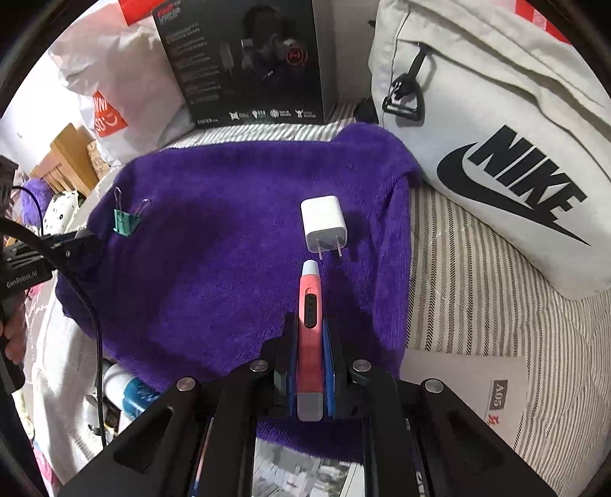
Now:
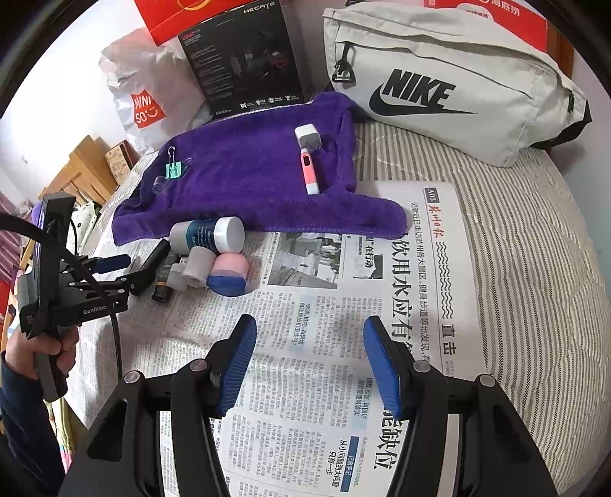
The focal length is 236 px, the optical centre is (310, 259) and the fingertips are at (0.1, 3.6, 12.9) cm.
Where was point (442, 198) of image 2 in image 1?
[507, 401]
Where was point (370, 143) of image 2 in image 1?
[428, 245]
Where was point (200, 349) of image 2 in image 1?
out of view
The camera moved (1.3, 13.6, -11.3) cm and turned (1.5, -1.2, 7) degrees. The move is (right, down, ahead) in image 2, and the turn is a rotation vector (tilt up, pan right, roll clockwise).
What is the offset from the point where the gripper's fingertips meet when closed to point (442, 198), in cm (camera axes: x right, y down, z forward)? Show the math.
Match in image 1: (507, 401)
Lens distortion: too large to triangulate
Depth ≈ 19.9 cm
Right of the camera ≈ 12.9 cm
Down from the camera ≈ -6.0 cm
From the fingertips = (right, down, depth) - fingertips = (12.9, -6.0, 19.9) - (0.1, 3.6, 12.9) = (12.8, -9.6, 7.0) cm
Would closing now pinch that exact spot? no
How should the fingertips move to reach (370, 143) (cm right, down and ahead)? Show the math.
Match in image 1: (428, 245)
Lens distortion: too large to triangulate
Depth ≈ 27.8 cm
Right of the camera ≈ 8.0 cm
Down from the camera ≈ -15.4 cm
From the fingertips = (right, down, depth) - fingertips = (8.0, -15.4, 27.8) - (0.1, 3.6, 12.9) = (7.9, -19.0, 14.9) cm
Would closing now pinch that exact spot? no
